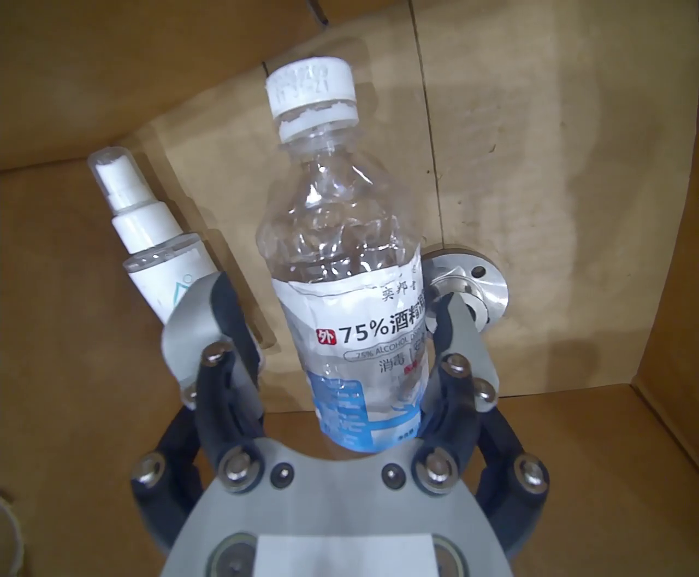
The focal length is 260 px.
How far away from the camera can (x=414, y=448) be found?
0.207ft

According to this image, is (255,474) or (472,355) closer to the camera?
(255,474)

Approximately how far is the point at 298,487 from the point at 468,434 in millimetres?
46

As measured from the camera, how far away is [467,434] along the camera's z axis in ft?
0.225

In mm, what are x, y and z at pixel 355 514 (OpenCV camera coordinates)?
(3, 46, 52)

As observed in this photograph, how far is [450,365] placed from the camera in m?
0.087

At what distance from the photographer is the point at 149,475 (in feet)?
0.212

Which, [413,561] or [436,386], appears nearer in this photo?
[413,561]

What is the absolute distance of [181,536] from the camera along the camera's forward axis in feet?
0.163

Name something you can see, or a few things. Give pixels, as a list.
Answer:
- crumpled clear alcohol bottle (338,234)
- round metal flange (472,289)
- white spray bottle (148,230)

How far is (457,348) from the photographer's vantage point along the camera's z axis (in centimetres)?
9.7

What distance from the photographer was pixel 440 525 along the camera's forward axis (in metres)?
0.053

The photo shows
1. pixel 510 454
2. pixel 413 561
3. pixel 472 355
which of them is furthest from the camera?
pixel 472 355

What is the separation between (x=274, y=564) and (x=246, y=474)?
1.7cm

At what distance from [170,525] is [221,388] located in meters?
0.033

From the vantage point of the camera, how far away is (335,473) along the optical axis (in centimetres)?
5.8

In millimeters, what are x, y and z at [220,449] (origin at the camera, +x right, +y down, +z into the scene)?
(-29, 39, 63)
